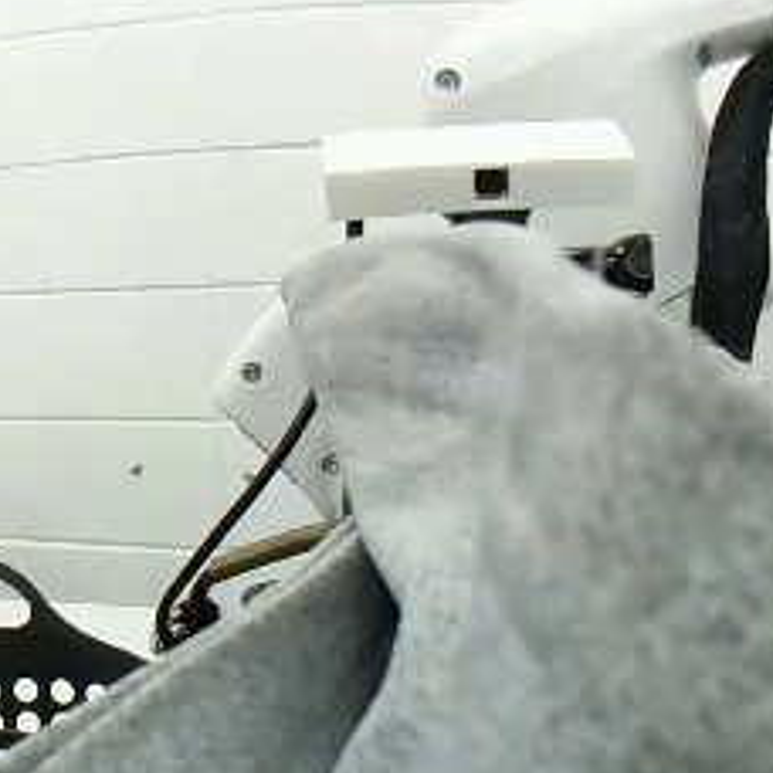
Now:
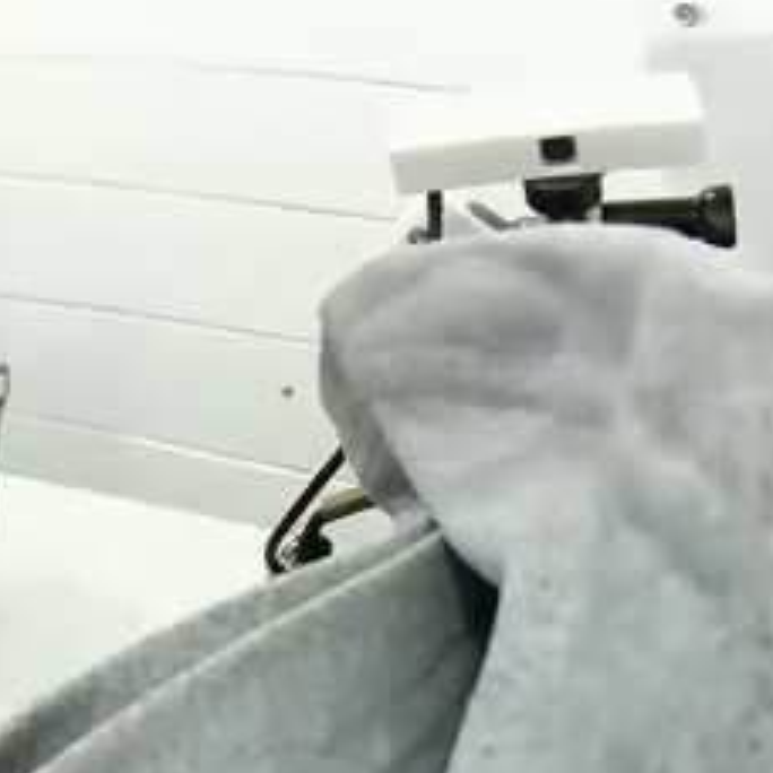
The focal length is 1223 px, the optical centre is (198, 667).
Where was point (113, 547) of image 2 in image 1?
out of view
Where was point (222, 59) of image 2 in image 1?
[24, 156]
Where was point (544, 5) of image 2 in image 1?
[323, 45]
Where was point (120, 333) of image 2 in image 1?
out of view
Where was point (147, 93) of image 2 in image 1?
out of view
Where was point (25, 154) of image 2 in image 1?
out of view
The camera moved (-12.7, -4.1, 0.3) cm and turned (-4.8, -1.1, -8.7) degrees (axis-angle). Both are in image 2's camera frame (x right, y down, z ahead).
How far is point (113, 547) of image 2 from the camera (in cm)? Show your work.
Match in image 1: out of view, so can't triangulate
Estimated depth ≈ 126.6 cm
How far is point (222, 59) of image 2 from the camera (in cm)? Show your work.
Match in image 1: (24, 156)
Lens distortion: too large to triangulate
Estimated depth ≈ 155.9 cm
